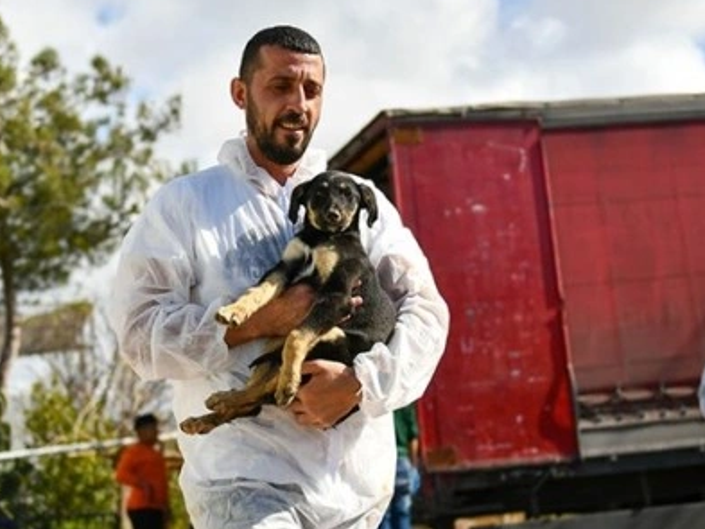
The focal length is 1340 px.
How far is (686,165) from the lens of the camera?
10.5m

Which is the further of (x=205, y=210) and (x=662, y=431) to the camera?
(x=662, y=431)

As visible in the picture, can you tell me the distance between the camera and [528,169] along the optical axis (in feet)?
33.0

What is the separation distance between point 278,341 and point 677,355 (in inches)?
310

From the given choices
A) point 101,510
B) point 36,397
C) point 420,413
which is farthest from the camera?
point 36,397

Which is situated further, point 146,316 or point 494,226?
point 494,226

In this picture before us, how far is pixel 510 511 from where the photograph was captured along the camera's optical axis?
33.4ft

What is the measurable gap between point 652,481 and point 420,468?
77.1 inches

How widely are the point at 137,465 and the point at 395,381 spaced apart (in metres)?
8.54

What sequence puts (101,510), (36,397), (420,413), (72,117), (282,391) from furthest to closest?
(72,117)
(36,397)
(101,510)
(420,413)
(282,391)

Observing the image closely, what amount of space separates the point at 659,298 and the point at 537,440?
1.49m

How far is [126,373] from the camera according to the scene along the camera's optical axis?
73.7 ft

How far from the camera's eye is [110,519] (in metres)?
12.1

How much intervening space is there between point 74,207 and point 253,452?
19.0 m

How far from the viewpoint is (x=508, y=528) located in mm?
9860

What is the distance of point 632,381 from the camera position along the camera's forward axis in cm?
1013

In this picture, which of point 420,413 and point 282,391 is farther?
point 420,413

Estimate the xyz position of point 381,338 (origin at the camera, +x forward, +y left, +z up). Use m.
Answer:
(2.92, -0.06, -0.16)

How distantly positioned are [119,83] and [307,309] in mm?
19555

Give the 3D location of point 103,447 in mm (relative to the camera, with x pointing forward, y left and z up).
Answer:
(13912, 2609, -1915)

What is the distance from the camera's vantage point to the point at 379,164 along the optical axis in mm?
10355

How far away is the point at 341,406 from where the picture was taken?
276 centimetres

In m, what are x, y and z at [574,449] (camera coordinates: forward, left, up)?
(9.88, -1.62, -1.35)
